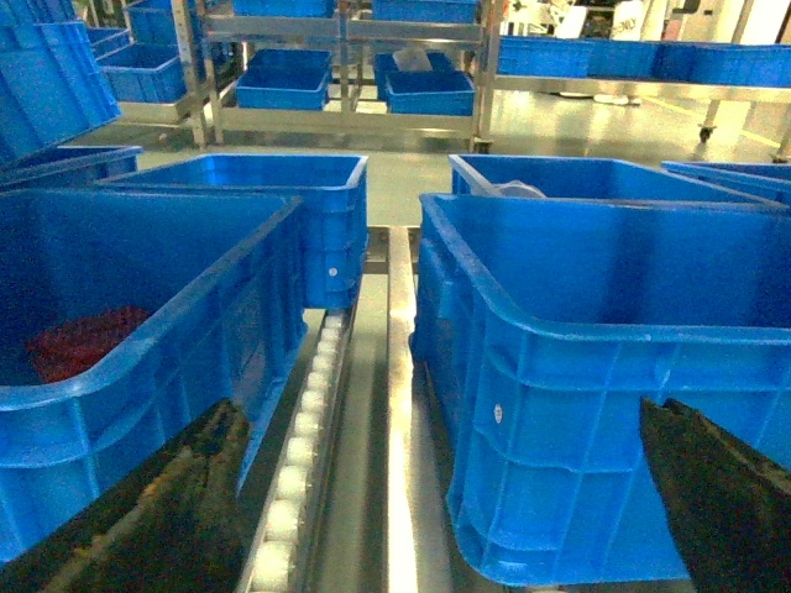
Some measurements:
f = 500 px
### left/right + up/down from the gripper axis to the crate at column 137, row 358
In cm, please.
It's 12.0 centimeters to the left and 5.3 centimeters down.

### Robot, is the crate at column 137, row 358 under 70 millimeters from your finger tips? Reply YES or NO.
NO

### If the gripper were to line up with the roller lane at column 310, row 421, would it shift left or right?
I'm going with left.

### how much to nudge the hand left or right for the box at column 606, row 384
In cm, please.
Best guess: 8.2 centimeters to the right.

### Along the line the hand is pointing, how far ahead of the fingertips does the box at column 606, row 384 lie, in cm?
10.1 centimeters in the pointing direction.

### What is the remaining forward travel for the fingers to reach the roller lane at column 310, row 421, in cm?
Roughly 26.1 centimeters.

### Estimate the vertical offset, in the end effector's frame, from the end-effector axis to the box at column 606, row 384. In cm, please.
The gripper's vertical error to the box at column 606, row 384, expressed in its own frame, is 7.5 centimeters down.

